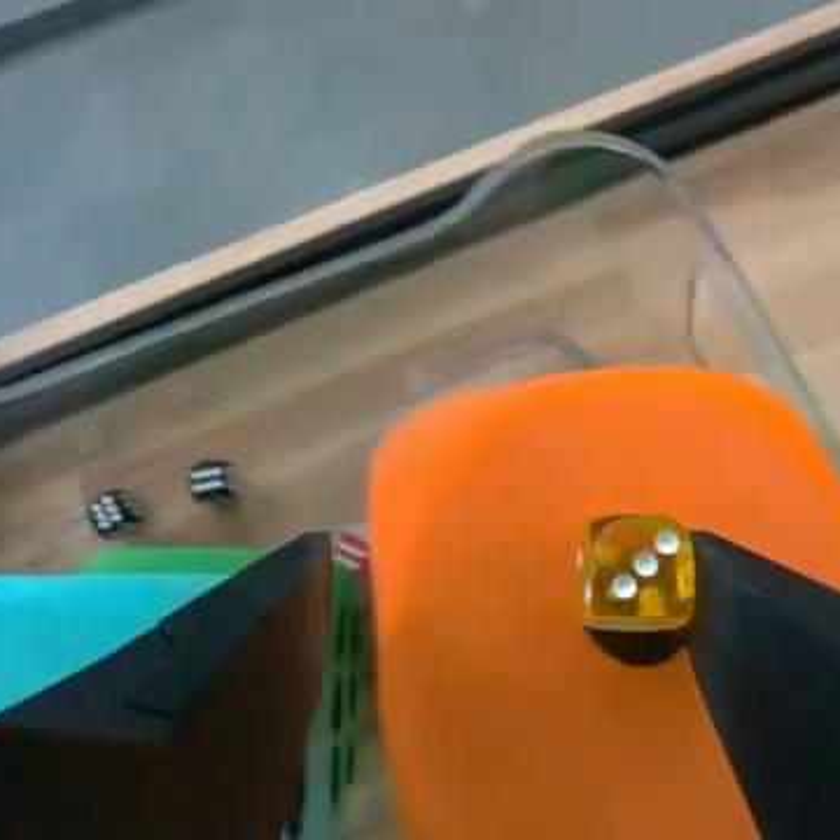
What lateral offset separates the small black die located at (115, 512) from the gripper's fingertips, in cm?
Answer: For the small black die located at (115, 512): 13 cm to the left.
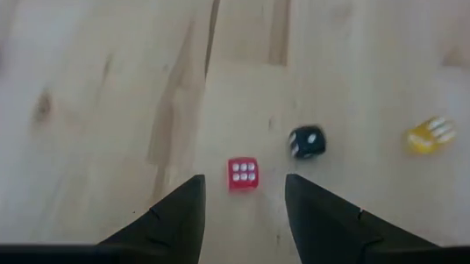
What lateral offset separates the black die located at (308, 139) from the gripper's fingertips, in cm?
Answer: For the black die located at (308, 139): 3 cm to the right.
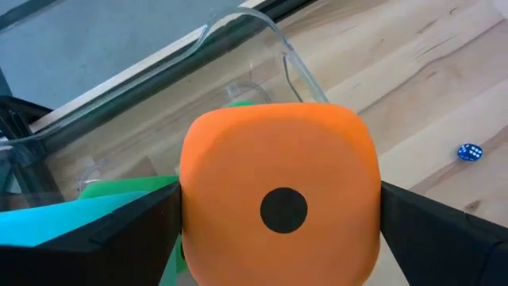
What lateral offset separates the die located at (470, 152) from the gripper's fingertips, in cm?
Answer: For the die located at (470, 152): 20 cm to the right.
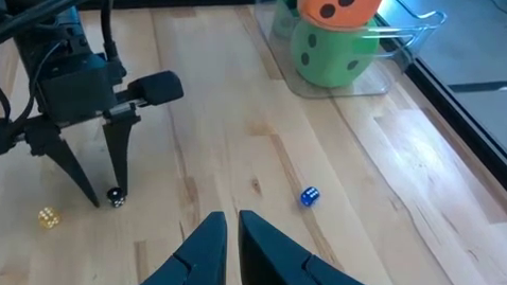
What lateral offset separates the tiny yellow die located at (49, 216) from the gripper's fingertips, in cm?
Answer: For the tiny yellow die located at (49, 216): 15 cm to the left.
